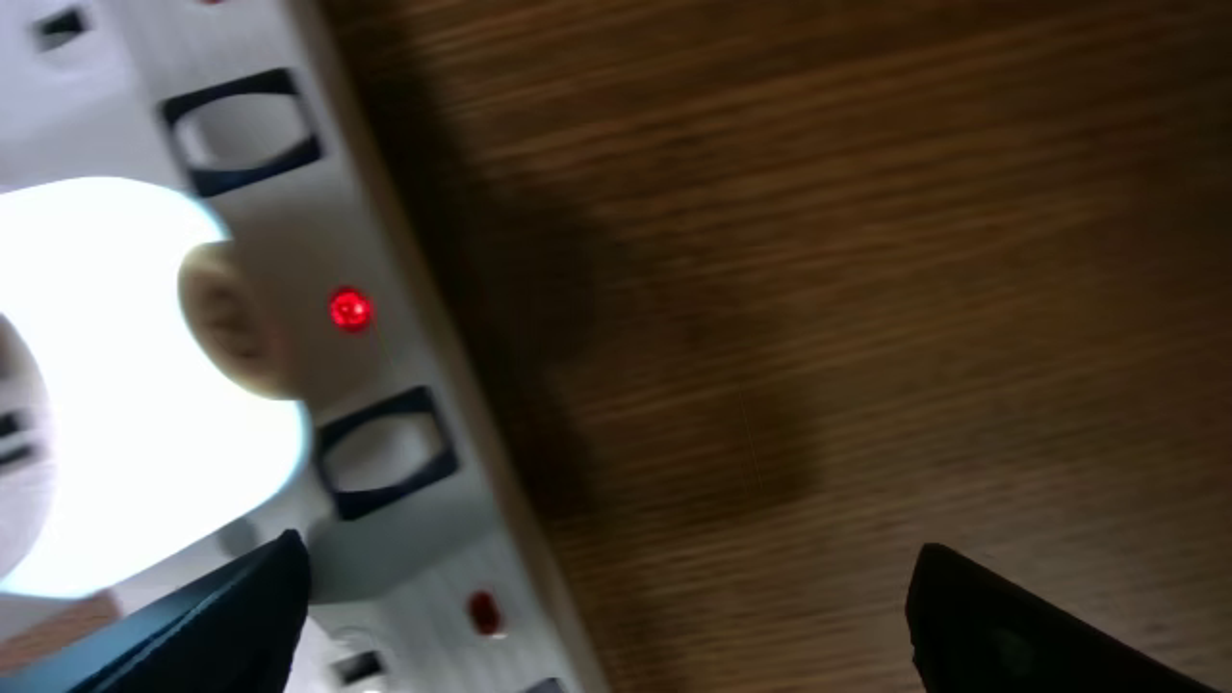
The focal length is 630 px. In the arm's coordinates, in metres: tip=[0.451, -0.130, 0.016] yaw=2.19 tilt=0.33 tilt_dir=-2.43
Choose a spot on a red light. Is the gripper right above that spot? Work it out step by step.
Red light: pixel (349, 305)
Where the gripper would land: (614, 511)
Offset right in the image ≈ -0.042 m
Offset up in the image ≈ 0.040 m
Image right, in the arm's axes = (cos(yaw), sin(yaw)) = (cos(2.19), sin(2.19)) = (-0.580, 0.814)
Image up, in the arm's axes = (-sin(yaw), cos(yaw)) = (-0.814, -0.580)
Move = offset right · image right + offset up · image up = -0.042 · (-0.580, 0.814) + 0.040 · (-0.814, -0.580) = (-0.008, -0.057) m
New position = tip + move = (0.451, -0.130) + (-0.008, -0.057) = (0.443, -0.187) m
Length of the move = √((-0.008)² + (-0.057)²) = 0.058 m
Lined up (within 0.02 m)? 0.058 ≥ 0.02, so no
